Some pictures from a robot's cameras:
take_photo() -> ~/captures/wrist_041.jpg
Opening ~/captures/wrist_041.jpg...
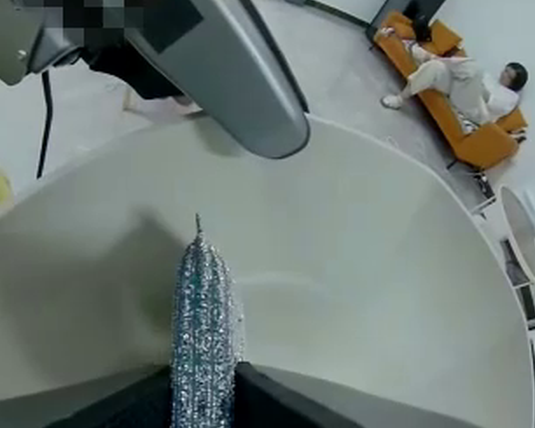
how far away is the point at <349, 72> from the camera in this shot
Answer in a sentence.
The camera is 2.24 meters from the point at <349, 72>.

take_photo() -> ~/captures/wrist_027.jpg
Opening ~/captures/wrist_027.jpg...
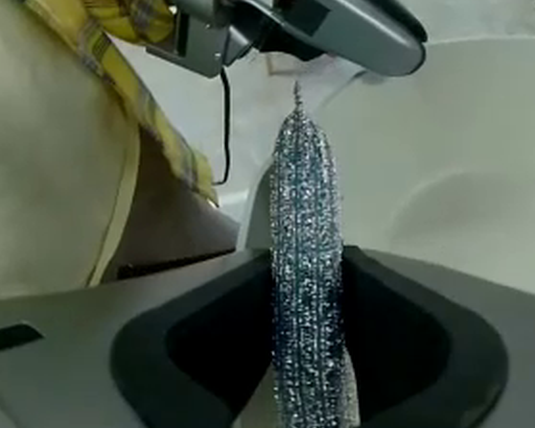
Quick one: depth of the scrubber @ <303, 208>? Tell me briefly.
About 0.09 meters.

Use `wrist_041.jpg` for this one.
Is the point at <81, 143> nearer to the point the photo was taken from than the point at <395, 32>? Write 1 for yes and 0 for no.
1

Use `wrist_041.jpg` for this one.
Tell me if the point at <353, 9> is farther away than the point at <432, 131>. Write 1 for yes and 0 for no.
1

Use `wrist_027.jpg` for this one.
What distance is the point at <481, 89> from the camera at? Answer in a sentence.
The depth is 0.13 meters.

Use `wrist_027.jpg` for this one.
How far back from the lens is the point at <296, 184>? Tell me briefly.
Somewhere near 0.10 meters.

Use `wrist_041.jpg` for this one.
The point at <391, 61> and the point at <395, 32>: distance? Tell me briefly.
Just about 0.35 meters.

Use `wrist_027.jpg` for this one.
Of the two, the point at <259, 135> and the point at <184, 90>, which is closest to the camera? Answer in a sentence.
The point at <259, 135> is closer.

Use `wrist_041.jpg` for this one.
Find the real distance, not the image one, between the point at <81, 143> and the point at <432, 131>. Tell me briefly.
Close to 2.68 meters.

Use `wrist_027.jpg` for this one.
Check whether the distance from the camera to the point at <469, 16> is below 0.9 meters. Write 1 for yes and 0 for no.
0

